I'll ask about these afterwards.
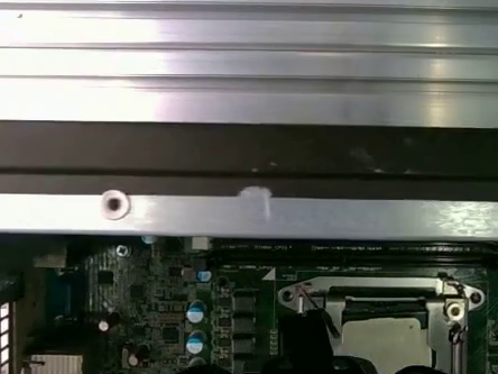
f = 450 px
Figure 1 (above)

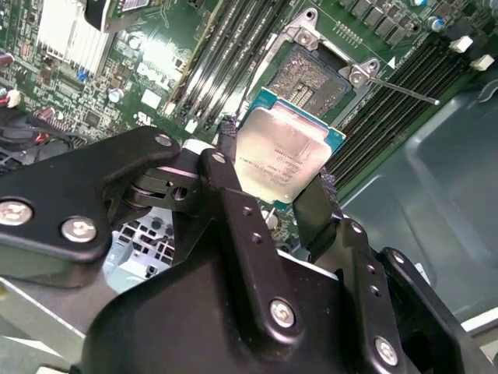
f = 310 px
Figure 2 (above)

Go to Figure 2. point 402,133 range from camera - 9.4 inches
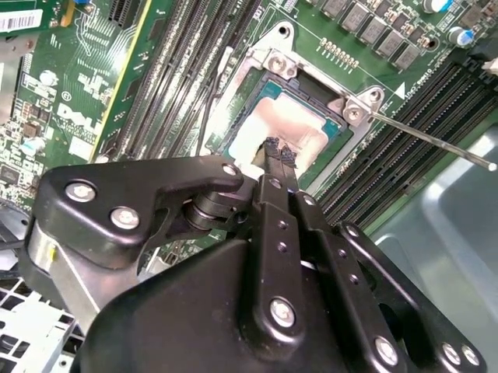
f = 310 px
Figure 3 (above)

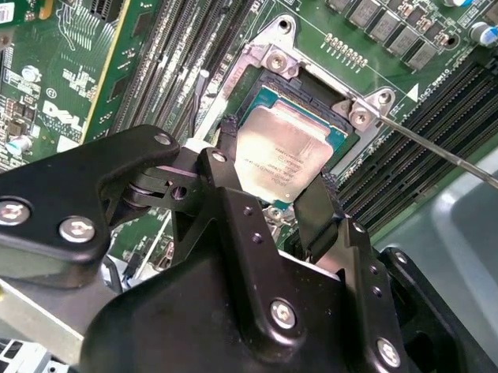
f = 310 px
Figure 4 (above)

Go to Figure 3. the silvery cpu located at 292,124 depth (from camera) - 6.3 inches
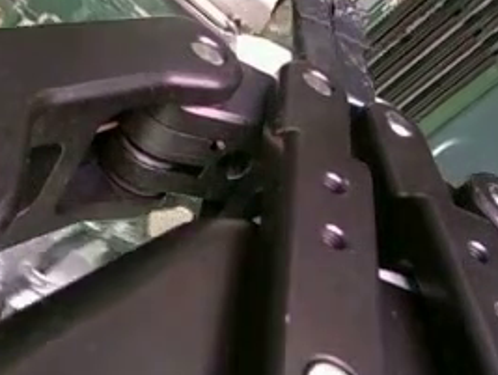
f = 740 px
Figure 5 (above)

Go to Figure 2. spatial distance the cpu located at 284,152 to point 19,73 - 9.1 inches
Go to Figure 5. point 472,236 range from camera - 3.8 inches
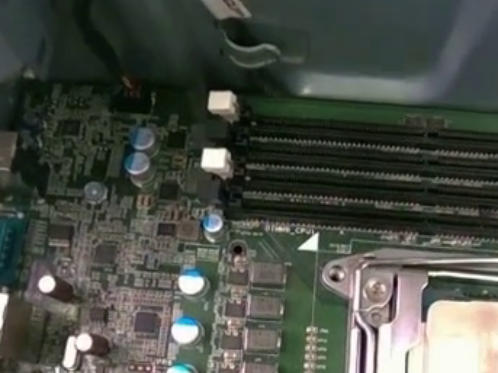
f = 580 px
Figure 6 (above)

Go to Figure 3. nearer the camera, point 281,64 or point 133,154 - point 281,64
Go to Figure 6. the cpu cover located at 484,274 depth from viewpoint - 6.9 inches
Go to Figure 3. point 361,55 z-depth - 5.8 inches
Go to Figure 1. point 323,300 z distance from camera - 8.6 inches
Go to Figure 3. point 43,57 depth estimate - 6.1 inches
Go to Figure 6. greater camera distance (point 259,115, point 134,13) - point 259,115
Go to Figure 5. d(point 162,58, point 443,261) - 1.8 inches
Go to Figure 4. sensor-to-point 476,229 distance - 5.8 inches
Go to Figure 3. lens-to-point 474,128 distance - 6.3 inches
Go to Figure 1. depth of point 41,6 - 9.7 inches
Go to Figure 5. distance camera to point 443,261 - 3.6 inches
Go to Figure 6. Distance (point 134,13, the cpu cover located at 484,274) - 5.2 inches
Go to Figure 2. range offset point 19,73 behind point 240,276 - 6.9 inches
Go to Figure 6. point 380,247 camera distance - 7.3 inches
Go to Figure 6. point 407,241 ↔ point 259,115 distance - 2.6 inches
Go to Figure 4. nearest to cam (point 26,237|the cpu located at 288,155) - point 26,237
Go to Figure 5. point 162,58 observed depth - 4.0 inches
